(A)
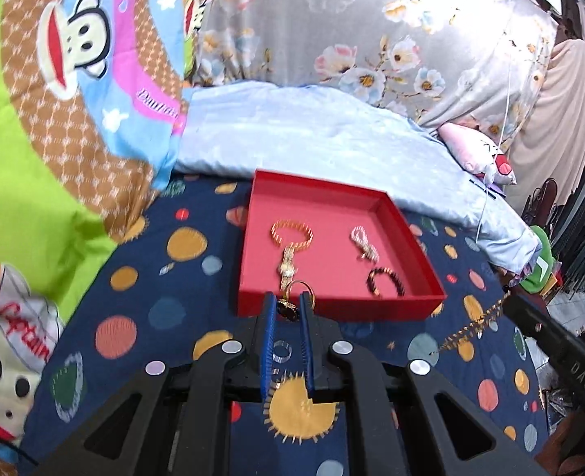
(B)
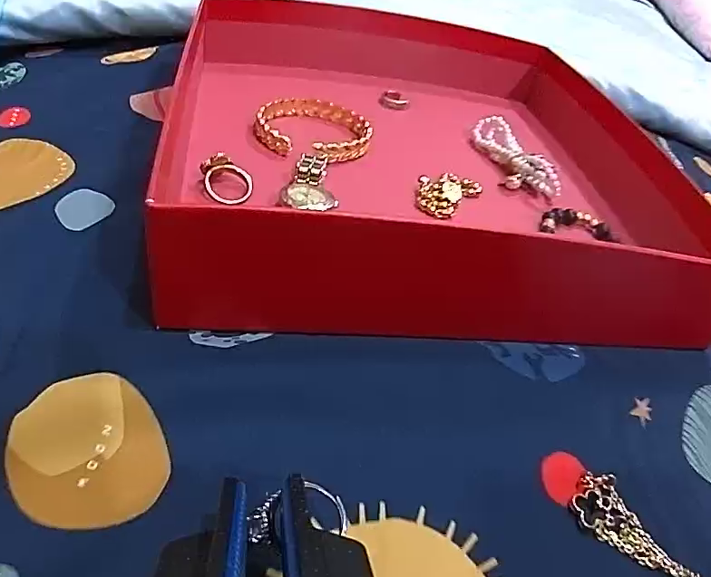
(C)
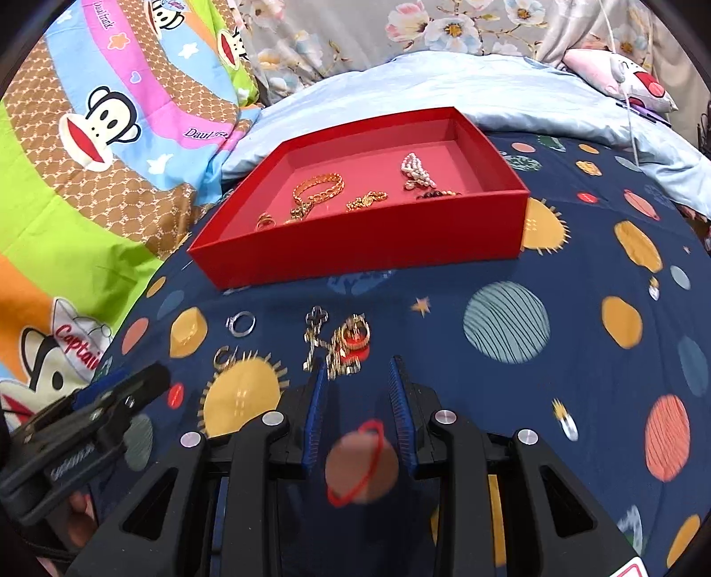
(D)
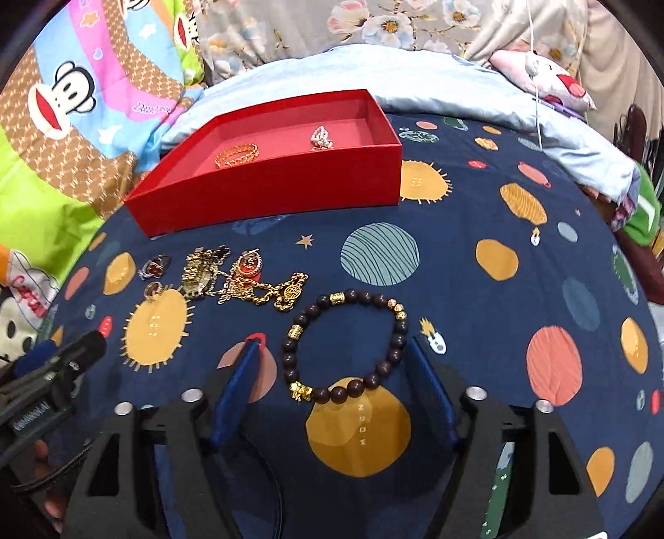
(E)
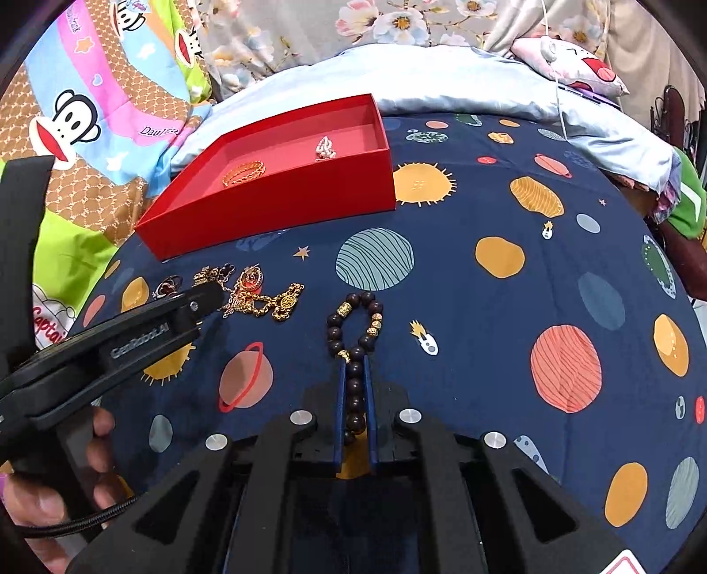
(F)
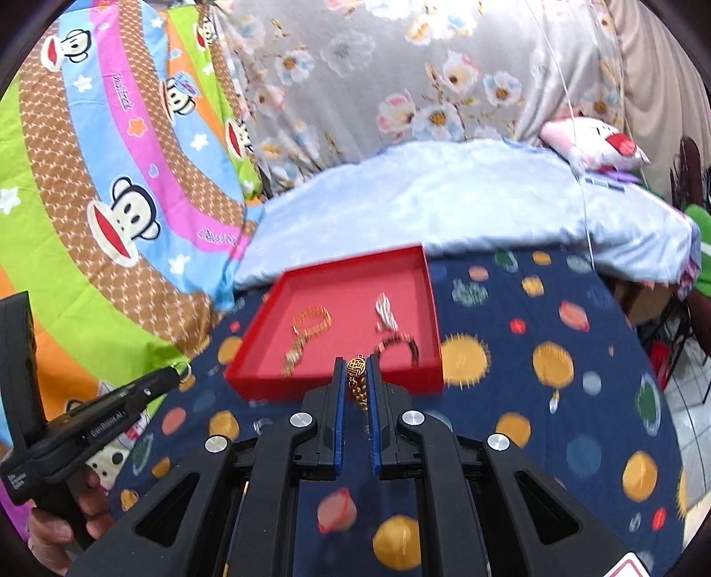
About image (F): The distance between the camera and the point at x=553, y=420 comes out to 19 cm.
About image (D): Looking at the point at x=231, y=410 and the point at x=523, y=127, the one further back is the point at x=523, y=127.
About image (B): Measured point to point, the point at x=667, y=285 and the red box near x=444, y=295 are 9 cm apart.
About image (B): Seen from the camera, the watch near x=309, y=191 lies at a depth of 23 cm.
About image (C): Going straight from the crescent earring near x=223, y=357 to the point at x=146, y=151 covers 51 cm.
